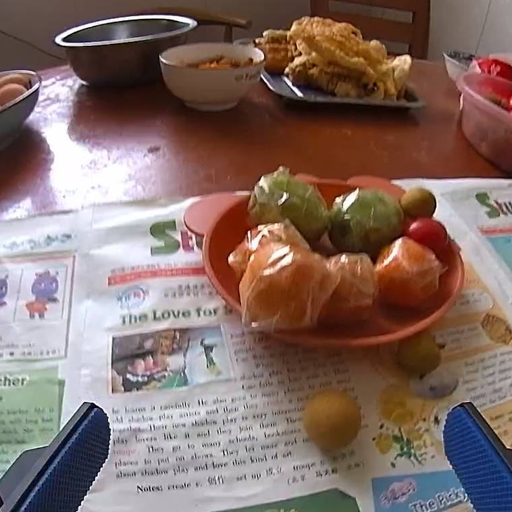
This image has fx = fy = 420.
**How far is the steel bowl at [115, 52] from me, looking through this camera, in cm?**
39.5 cm

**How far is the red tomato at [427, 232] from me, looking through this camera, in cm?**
24.3 cm

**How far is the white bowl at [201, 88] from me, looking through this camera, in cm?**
37.8 cm

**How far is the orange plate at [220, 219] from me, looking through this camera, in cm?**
24.1 cm

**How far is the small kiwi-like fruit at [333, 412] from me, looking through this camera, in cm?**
17.0 cm

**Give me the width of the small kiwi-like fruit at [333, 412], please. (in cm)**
2.6 cm

